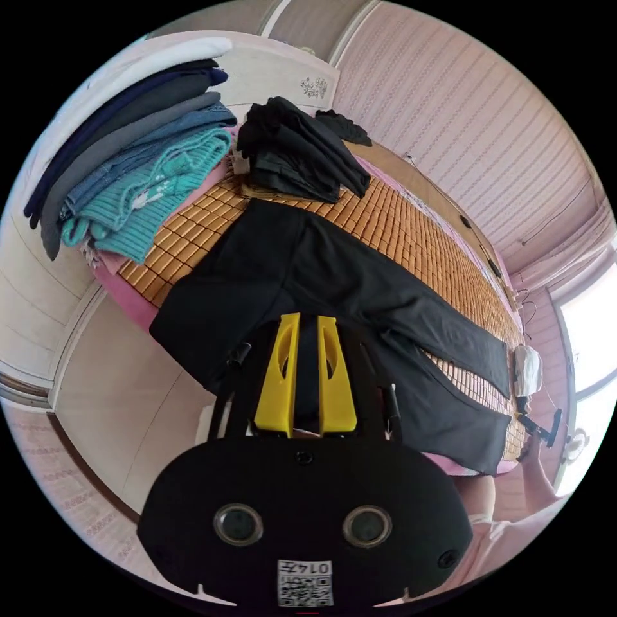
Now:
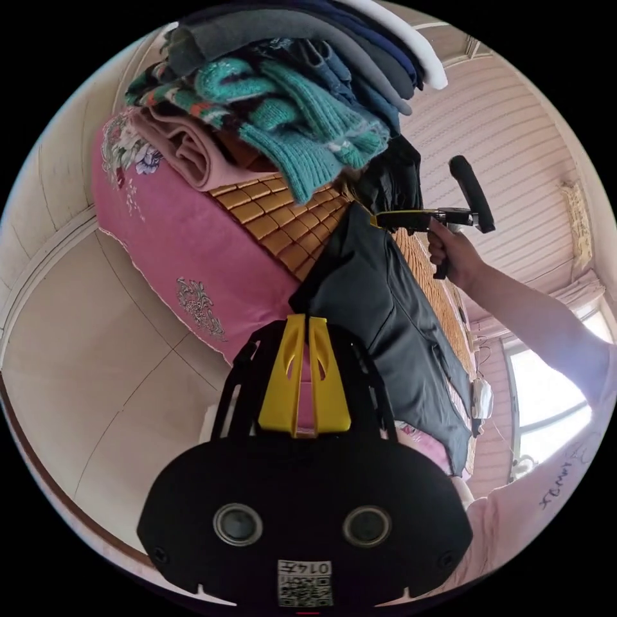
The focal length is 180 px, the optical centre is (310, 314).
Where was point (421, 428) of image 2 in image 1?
hidden
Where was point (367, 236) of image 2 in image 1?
[261, 232]
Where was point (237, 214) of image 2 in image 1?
[129, 281]
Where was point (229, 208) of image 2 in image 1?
[125, 279]
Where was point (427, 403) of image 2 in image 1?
hidden
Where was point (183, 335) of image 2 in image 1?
hidden
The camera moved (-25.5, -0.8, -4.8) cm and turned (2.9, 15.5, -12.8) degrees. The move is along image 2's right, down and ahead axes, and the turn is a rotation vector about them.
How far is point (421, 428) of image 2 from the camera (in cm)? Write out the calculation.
Same point in image 1: hidden, so can't triangulate
Estimated depth ≈ 26.6 cm
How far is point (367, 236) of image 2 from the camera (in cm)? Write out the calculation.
Same point in image 1: (261, 232)
Lens distortion: too large to triangulate
Estimated depth ≈ 33.8 cm
